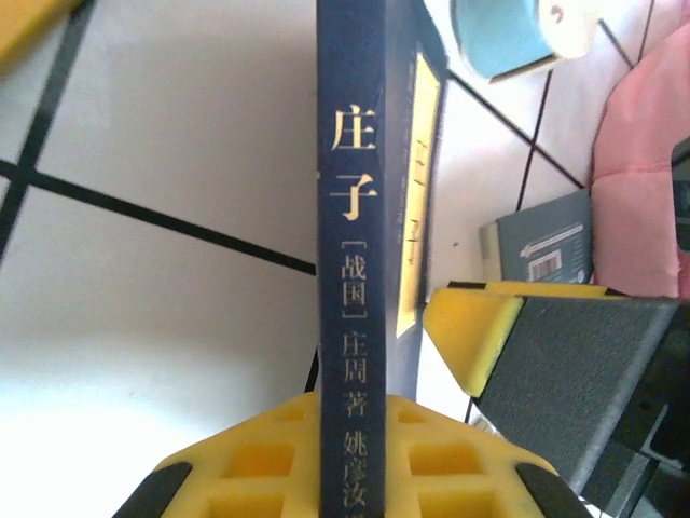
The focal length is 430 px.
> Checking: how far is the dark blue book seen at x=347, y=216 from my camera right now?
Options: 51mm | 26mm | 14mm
51mm
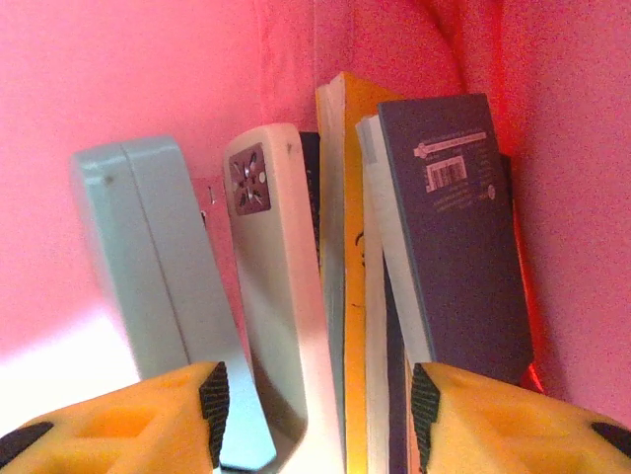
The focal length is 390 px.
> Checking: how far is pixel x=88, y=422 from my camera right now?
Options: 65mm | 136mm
65mm
